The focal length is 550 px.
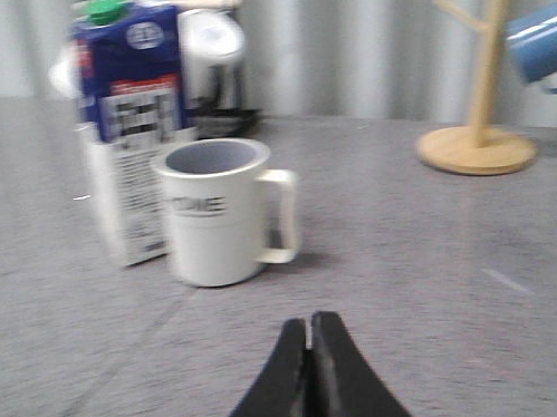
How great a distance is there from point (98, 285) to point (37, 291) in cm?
4.7

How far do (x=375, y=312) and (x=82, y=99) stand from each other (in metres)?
0.264

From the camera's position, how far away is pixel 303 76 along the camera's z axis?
33.08 inches

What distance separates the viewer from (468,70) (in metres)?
0.749

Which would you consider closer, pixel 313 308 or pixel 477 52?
pixel 313 308

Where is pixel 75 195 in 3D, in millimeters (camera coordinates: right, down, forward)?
(-220, -14, 611)

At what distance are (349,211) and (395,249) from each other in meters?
0.083

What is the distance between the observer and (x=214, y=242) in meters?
0.413

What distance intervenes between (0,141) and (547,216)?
71.4 cm

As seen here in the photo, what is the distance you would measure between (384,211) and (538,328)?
19.8 cm

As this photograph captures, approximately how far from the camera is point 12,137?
0.807m

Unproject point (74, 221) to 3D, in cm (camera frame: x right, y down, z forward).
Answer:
(-20.1, 1.3, 55.5)

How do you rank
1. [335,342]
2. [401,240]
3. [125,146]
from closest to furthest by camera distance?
1. [335,342]
2. [125,146]
3. [401,240]

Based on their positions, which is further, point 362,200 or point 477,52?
point 477,52

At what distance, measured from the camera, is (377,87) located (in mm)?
800

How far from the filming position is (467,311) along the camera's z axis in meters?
0.383

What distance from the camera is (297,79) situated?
0.847 meters

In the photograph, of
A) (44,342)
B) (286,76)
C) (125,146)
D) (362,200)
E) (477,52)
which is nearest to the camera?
(44,342)

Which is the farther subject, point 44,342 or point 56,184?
point 56,184

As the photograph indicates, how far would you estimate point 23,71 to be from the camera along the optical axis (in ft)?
3.477

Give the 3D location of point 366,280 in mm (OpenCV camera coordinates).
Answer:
(69, 56, 428)

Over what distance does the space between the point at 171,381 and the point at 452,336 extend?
0.602ft

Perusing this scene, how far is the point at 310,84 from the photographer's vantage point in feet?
2.763
